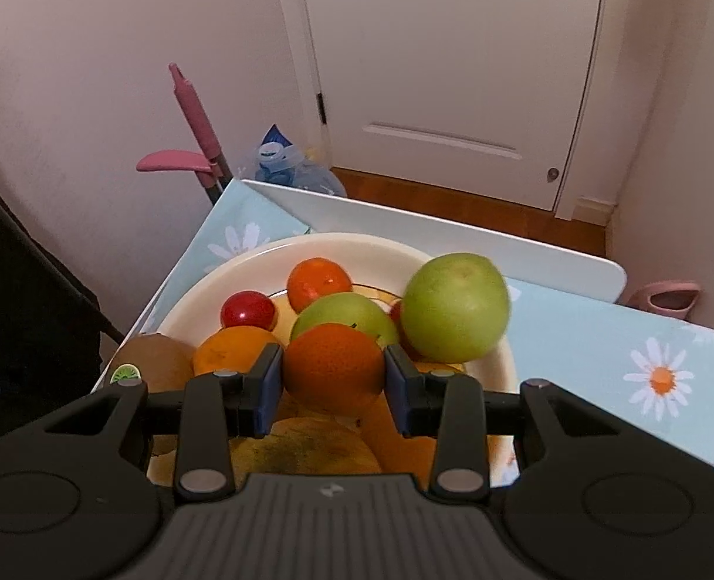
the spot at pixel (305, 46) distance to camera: 111 centimeters.
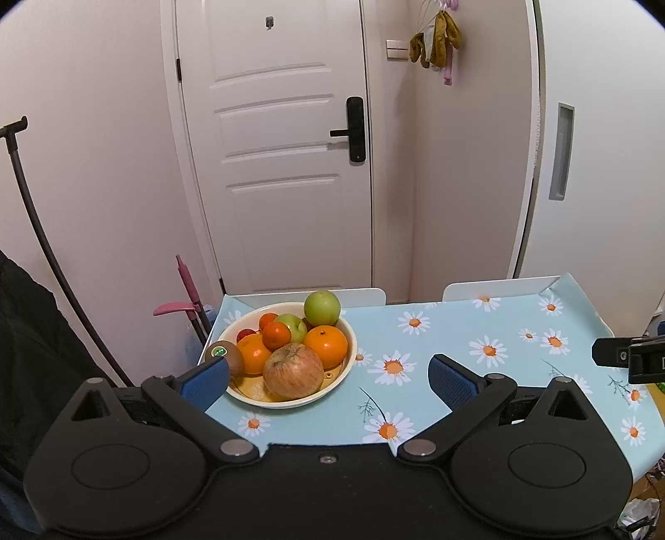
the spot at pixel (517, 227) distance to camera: 53 centimeters.
